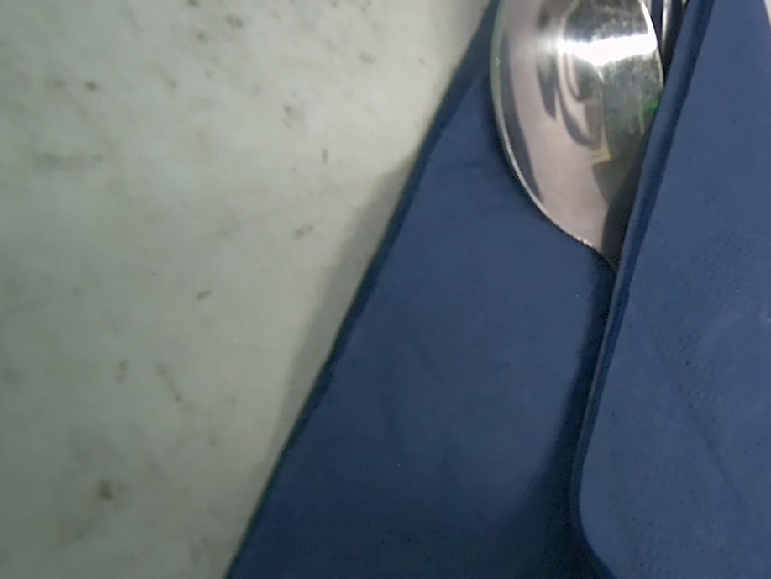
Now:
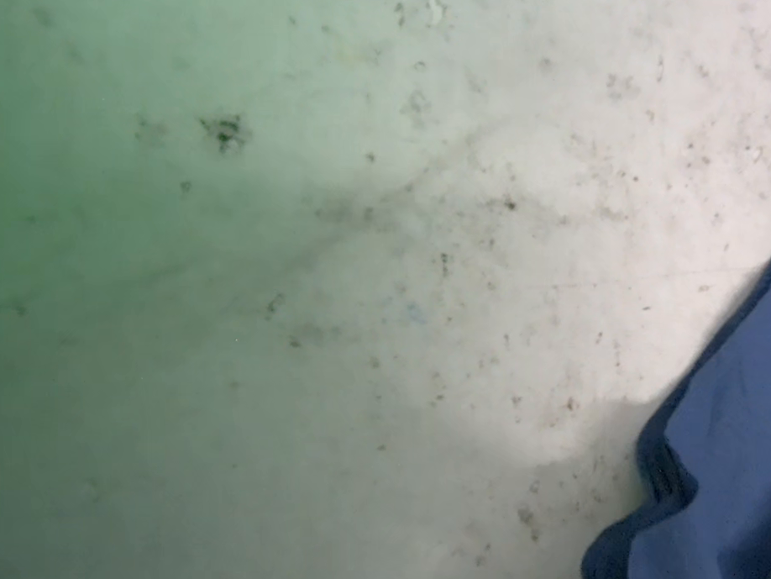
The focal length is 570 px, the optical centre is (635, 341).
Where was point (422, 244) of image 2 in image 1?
out of view
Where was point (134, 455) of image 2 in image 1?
out of view
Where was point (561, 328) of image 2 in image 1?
[31, 382]
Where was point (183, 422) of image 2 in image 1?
out of view
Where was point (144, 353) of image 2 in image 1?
out of view
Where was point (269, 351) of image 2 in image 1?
out of view
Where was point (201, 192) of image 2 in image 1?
out of view
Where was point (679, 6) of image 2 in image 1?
out of view
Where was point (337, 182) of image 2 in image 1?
out of view
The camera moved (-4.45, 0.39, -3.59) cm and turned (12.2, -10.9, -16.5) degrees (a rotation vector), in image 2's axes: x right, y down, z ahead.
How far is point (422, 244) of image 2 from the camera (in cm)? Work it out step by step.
In image 1: out of view, so can't triangulate
Estimated depth: about 10.7 cm
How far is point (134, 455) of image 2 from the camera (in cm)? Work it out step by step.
In image 1: out of view, so can't triangulate
Estimated depth: about 8.9 cm
